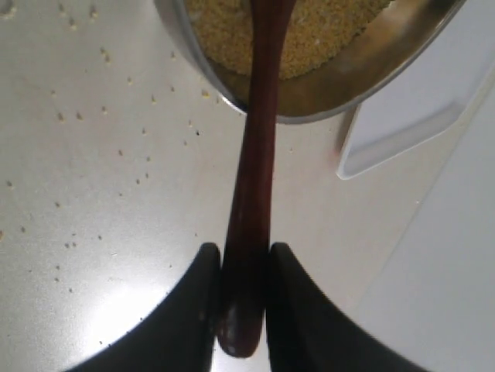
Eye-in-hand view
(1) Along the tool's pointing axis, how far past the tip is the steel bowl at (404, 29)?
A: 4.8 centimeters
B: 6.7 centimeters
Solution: B: 6.7 centimeters
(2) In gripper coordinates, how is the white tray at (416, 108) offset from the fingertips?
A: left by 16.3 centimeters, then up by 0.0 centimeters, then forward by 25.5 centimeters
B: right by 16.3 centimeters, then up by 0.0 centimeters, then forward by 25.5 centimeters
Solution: B: right by 16.3 centimeters, then up by 0.0 centimeters, then forward by 25.5 centimeters
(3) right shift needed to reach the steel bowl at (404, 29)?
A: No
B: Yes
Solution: B: Yes
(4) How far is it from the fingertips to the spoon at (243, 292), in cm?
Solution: 1.7 centimeters
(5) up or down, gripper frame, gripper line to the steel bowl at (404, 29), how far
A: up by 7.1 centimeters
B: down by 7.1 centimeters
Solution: A: up by 7.1 centimeters
